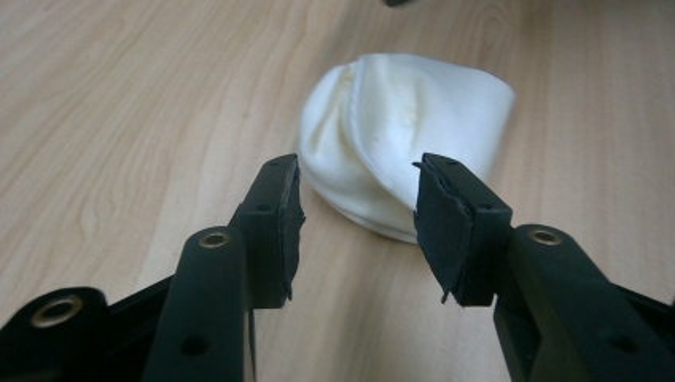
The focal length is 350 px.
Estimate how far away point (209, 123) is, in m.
0.18
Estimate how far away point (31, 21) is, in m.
0.23
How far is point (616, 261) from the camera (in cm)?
14.1
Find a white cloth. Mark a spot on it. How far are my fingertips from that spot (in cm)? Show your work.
Where the fingertips would meet: at (368, 197), depth ≈ 11.2 cm
White cloth: at (397, 107), depth ≈ 13.2 cm
Ahead = object depth − fingertip depth = 13.2 − 11.2 = 2.0 cm
Right of the fingertips ≈ 1.3 cm
Down from the fingertips ≈ -3.4 cm
Distance = √(ahead² + right² + down²) = √(2.0² + 1.3² + (-3.4)²) = 4.2 cm
